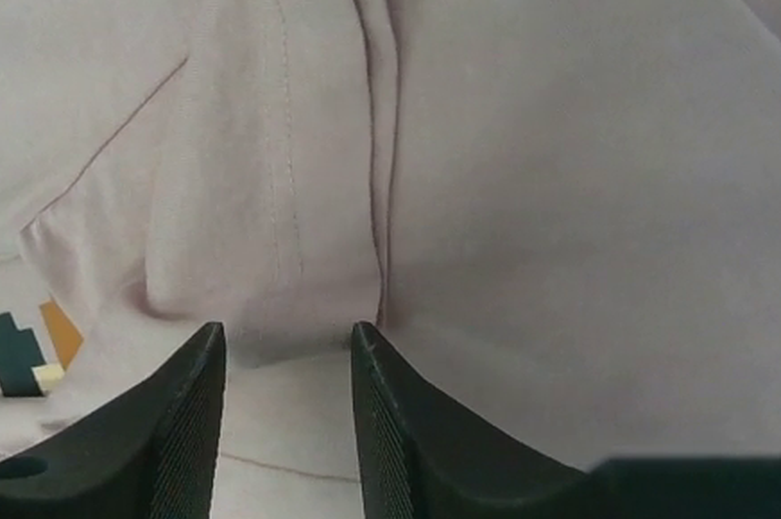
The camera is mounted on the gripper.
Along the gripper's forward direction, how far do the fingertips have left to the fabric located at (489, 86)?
39 mm
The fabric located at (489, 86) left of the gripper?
no
